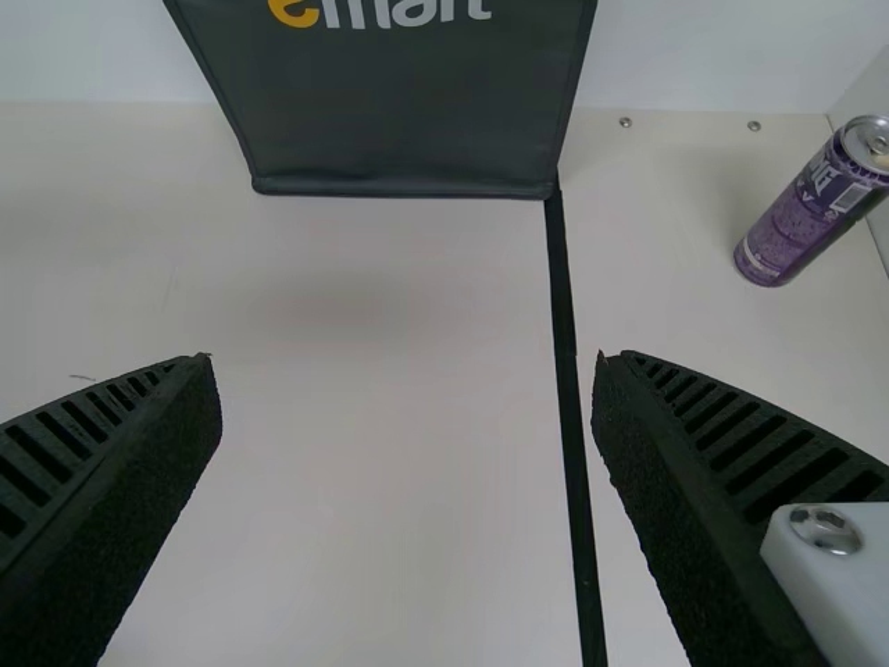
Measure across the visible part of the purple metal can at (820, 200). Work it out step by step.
Physical size: about 5.4 cm
Endpoints: (795, 177), (850, 227)
Apparent size = sqrt((850 - 795)^2 + (227 - 177)^2) = 74 px
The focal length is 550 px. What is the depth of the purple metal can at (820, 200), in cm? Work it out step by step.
Distance from the camera = focal length * physical size / apparent size = 550 * 5.4 / 74 = 40.1 cm
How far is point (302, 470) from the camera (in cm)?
42.2
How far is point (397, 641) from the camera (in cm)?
37.4
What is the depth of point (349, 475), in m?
0.421
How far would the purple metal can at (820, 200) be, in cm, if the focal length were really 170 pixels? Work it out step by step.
Distance from the camera = focal length * physical size / apparent size = 170 * 5.4 / 74 = 12.4 cm
